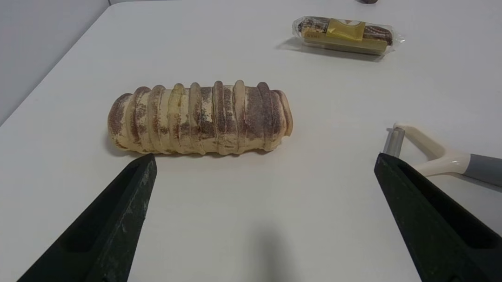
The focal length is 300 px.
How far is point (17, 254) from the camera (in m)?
0.237
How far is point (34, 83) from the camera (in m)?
0.388
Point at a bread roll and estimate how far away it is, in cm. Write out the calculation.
Position in the image: (200, 118)
Edges: (107, 123), (292, 115)
Size in the image = sqrt((292 - 107)**2 + (123 - 115)**2) = 185 px
Actual size ~ 17.2 cm
Distance = focal length * actual size / size in the image = 300 * 17.2 / 185 = 27.9 cm
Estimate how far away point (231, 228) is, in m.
0.246
